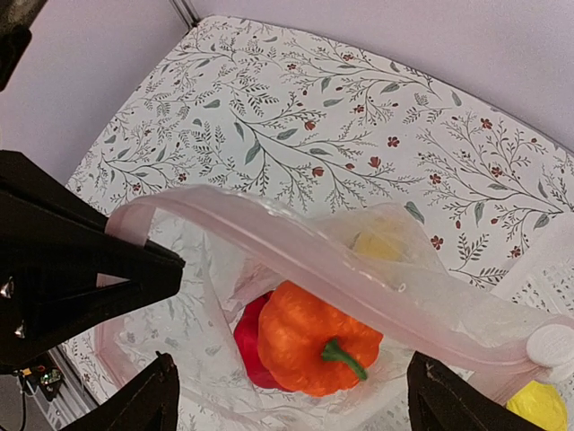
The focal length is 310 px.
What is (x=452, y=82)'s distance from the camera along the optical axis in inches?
15.62

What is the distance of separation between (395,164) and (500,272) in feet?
0.61

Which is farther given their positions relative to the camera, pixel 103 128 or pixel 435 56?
pixel 103 128

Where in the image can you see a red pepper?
(247, 337)

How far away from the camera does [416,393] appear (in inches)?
3.26

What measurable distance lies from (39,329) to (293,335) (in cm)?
15.8

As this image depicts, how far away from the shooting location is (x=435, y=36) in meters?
0.34

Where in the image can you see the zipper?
(296, 256)

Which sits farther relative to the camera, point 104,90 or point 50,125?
point 104,90

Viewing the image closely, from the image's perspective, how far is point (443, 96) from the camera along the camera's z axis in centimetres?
38.3

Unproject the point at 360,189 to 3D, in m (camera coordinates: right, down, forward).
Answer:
(0.089, -0.029, 0.368)

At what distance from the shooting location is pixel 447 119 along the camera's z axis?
14.59 inches

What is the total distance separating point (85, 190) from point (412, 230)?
1.806 feet

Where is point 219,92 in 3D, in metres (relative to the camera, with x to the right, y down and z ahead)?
(-0.116, -0.205, 0.479)

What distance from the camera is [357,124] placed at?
0.40m

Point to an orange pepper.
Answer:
(309,337)

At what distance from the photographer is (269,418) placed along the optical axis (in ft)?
0.99

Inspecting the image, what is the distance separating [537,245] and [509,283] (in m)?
0.05

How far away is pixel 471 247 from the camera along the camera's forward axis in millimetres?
314

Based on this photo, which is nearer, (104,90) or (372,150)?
(372,150)

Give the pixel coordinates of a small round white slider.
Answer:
(549, 343)
